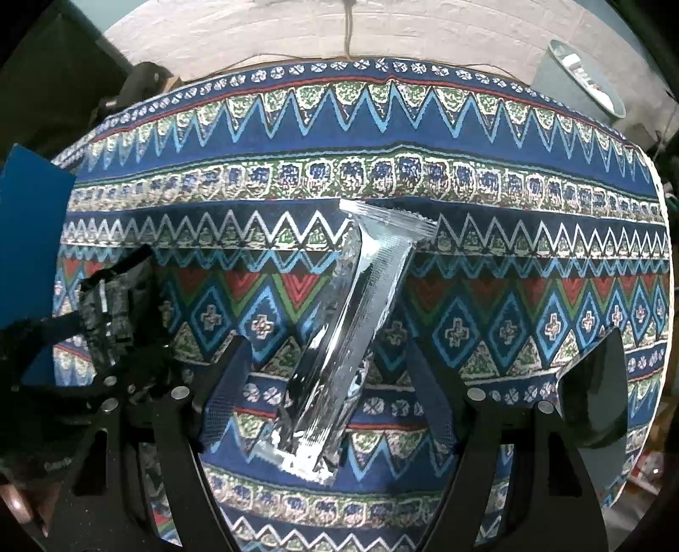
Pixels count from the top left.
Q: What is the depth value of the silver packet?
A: 4 in
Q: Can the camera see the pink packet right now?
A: no
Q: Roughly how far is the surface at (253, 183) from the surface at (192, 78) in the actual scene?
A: 34 in
